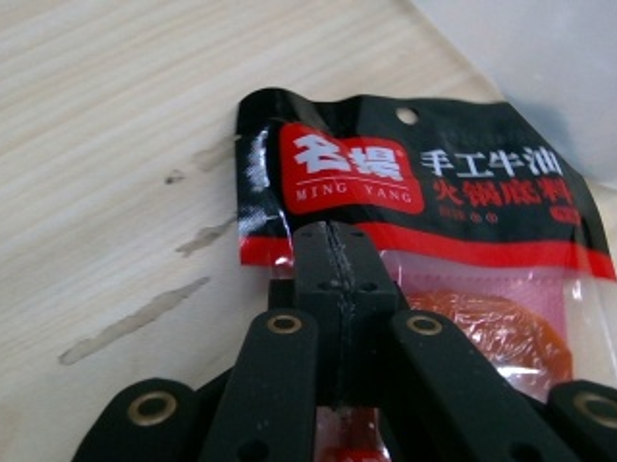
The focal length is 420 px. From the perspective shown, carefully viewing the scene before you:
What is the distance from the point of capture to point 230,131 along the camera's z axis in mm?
147

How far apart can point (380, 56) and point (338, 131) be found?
1.84 inches

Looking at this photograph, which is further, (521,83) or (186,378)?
(521,83)

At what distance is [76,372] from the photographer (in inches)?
4.68

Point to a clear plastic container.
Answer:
(579, 79)

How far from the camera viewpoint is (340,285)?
0.079m

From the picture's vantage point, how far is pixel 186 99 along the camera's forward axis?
0.150 meters

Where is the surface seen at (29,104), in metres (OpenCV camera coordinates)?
(-0.101, -0.046, 0.146)

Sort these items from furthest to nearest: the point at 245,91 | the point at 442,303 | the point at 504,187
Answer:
the point at 245,91 > the point at 504,187 > the point at 442,303

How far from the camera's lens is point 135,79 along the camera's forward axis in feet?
0.498

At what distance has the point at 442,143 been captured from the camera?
13.5cm

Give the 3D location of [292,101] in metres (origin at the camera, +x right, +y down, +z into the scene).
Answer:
(-0.006, -0.043, 0.137)

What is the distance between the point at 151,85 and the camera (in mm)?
151

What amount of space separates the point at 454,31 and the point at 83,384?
7.03 inches

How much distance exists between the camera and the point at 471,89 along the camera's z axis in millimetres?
157

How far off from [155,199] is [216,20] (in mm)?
78

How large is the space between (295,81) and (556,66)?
0.326 feet

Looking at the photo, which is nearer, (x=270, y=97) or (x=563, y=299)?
(x=563, y=299)
